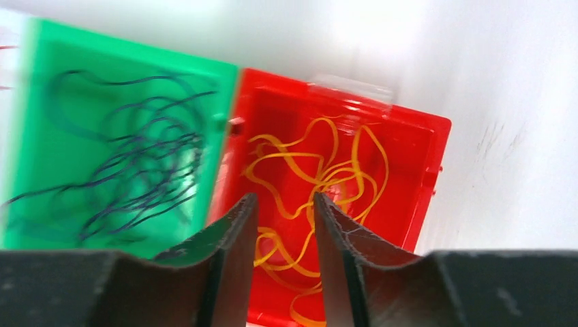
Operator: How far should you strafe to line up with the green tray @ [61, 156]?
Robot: 0.147 m to the left
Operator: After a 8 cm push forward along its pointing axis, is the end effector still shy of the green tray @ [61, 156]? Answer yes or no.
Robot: no
